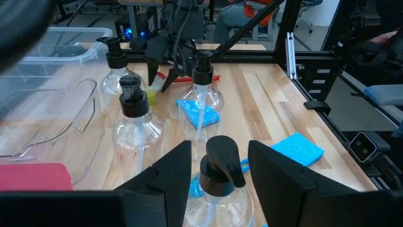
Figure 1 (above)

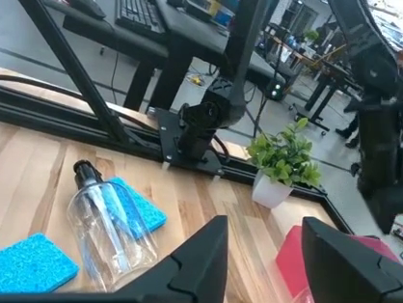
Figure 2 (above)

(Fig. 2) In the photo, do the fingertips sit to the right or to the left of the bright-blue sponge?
right

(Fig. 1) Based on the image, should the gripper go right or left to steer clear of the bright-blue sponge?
left

